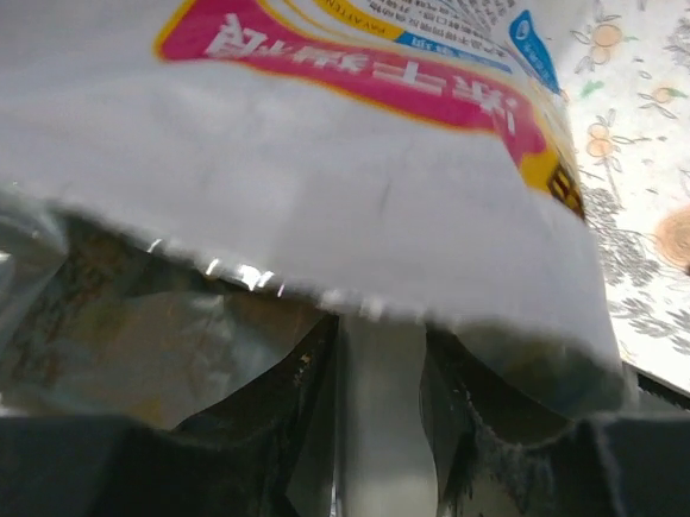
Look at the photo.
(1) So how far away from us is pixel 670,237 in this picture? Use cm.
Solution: 29.0 centimeters
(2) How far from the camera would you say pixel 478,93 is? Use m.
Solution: 0.112 meters
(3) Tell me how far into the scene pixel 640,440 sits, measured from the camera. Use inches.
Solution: 1.2 inches
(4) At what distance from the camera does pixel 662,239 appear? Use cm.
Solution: 29.3 centimeters
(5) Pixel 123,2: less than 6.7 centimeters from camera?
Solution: no
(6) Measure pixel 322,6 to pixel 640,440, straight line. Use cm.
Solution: 12.5 centimeters
